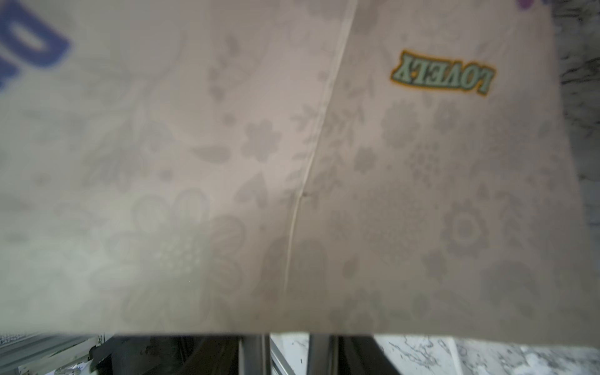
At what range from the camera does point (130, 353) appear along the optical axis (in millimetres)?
235

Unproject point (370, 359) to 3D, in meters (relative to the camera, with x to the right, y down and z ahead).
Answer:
(0.022, 0.046, 0.057)

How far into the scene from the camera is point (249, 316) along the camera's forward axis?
6.9cm

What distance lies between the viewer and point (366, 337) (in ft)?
0.21

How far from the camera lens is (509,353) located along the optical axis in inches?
4.72

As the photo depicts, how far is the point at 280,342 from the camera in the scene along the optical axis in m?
0.26

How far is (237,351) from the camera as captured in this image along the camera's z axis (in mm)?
66

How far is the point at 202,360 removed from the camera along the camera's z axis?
0.189 feet

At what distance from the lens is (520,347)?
117 mm

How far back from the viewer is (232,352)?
6.4cm
